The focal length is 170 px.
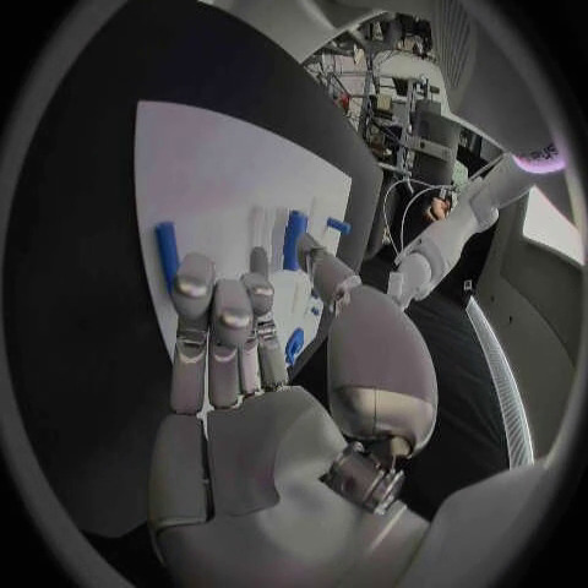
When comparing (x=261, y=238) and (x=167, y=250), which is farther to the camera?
(x=261, y=238)

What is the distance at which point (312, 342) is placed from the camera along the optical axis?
1.786 ft

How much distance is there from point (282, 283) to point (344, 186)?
22.2cm

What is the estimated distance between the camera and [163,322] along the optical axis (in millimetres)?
124

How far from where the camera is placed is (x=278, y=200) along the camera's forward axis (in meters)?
0.190

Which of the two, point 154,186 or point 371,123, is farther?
point 371,123

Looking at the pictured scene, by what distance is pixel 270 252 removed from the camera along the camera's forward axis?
212 millimetres

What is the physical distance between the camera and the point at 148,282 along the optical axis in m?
0.104

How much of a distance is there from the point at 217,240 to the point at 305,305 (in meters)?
0.252

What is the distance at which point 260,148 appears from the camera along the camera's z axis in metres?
0.142

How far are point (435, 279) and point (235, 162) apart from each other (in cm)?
42.9

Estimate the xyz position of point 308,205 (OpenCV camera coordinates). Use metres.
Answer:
(0.029, -0.108, 0.239)

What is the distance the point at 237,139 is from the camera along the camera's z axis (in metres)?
0.120

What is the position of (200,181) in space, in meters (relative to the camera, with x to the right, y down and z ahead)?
(-0.072, -0.072, 0.112)

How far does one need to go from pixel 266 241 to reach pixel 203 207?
0.292 feet

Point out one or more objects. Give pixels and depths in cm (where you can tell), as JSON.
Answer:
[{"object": "peg", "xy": [167, 254], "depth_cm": 9.5}, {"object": "cylinder", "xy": [294, 239]}]

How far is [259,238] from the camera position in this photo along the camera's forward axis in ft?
0.615

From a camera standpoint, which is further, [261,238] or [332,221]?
[332,221]
